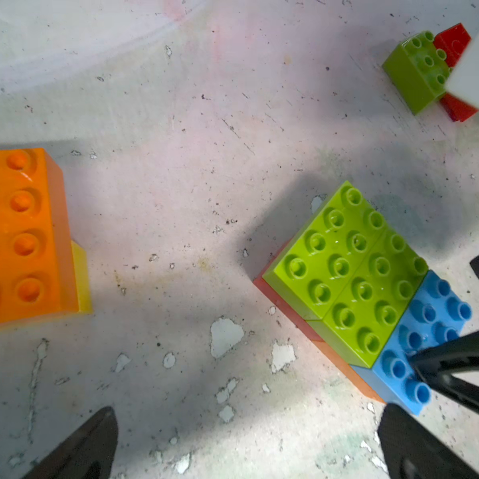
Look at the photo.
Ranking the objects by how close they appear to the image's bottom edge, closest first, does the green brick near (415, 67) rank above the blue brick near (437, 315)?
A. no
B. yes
A.
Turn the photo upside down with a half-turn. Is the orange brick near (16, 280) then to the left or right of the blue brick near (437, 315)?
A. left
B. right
B.
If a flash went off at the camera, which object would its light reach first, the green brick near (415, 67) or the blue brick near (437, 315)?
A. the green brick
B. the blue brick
B.
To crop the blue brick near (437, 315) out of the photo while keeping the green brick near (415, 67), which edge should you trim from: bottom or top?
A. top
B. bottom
B.
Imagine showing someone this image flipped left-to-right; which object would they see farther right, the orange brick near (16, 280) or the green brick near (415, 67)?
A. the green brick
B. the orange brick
B.
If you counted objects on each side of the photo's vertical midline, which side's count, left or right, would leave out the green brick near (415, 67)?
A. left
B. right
A.
